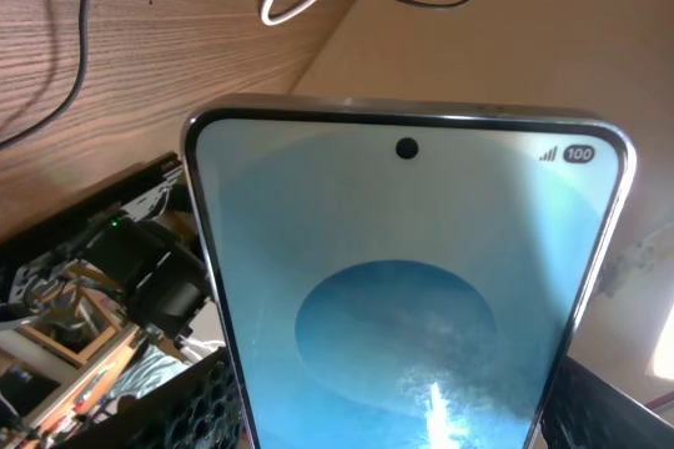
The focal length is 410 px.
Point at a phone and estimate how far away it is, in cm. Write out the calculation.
Position in the image: (407, 220)
Edge pixels: (210, 272), (595, 272)
Size in pixels = 595 - 210 = 385 px
Real size ~ 7.2 cm
Distance from the camera = focal length * real size / size in pixels = 410 * 7.2 / 385 = 7.7 cm
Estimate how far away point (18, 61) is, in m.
0.231
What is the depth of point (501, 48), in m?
0.751
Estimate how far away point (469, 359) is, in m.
0.085
